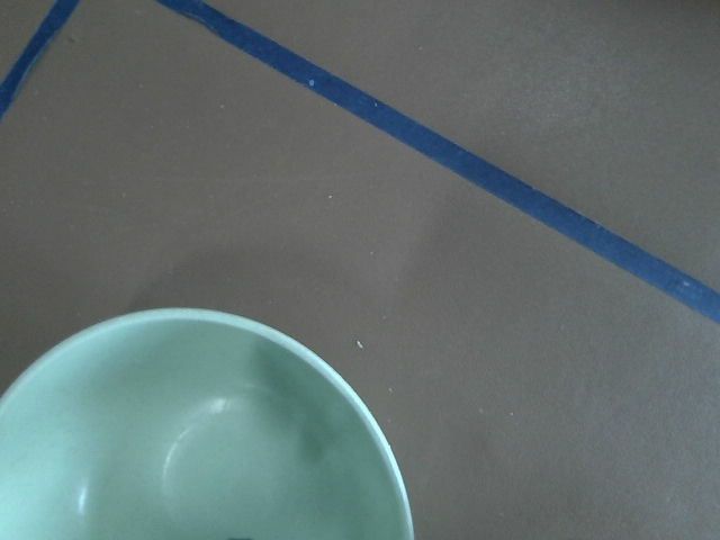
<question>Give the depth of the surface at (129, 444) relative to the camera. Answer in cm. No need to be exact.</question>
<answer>The camera is 19 cm from the surface at (129, 444).</answer>
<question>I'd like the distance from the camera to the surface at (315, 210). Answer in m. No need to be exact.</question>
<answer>Somewhere near 0.21 m.</answer>
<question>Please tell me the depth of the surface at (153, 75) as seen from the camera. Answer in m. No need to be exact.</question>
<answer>Close to 0.22 m.</answer>
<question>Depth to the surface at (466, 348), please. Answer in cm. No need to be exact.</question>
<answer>The depth is 20 cm.</answer>
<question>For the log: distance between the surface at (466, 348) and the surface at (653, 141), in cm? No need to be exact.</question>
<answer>It's about 11 cm.</answer>
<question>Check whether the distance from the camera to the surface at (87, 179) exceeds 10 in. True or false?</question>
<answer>false</answer>
